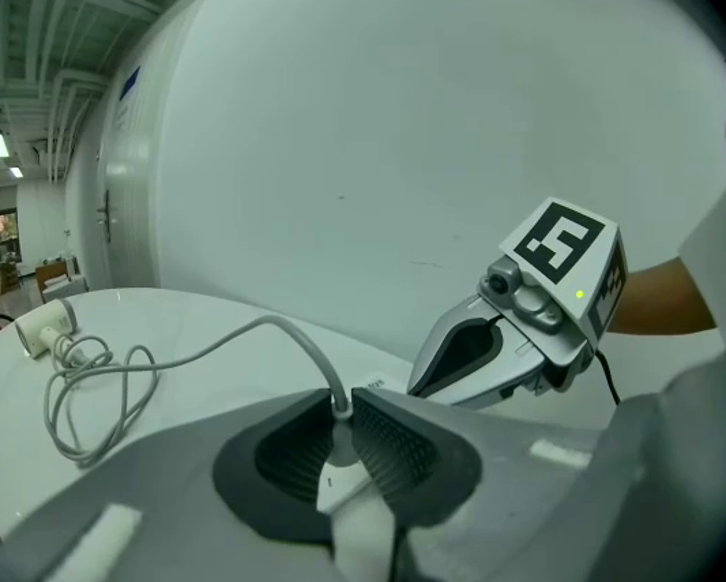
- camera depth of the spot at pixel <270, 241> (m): 0.389
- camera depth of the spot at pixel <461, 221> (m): 0.299
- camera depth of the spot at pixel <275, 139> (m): 0.323
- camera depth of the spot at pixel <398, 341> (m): 0.380
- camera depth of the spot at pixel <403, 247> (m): 0.332
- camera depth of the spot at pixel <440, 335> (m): 0.179
